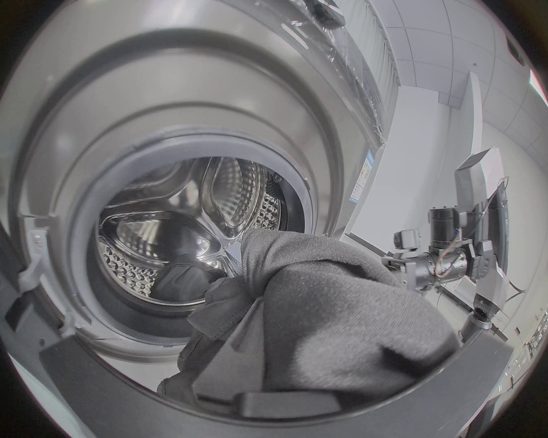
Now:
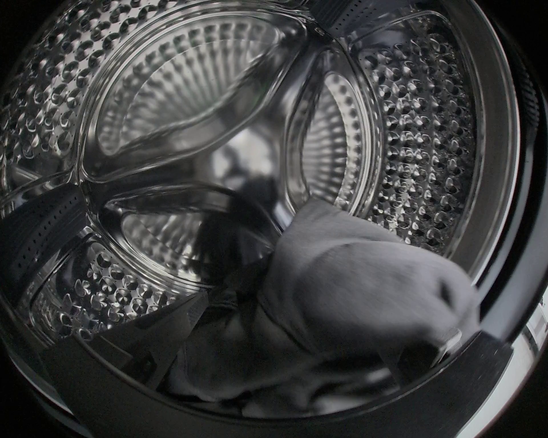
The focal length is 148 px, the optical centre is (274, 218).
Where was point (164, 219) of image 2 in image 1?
[139, 224]
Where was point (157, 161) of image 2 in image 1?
[140, 199]
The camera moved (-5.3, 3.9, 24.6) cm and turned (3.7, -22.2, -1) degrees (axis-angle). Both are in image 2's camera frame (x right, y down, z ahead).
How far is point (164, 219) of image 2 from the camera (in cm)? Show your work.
In image 1: (139, 224)
Lens distortion: too large to triangulate
Estimated depth ≈ 19.0 cm
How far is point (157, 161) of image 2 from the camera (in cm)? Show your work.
In image 1: (140, 199)
Lens distortion: too large to triangulate
Estimated depth ≈ 14.2 cm
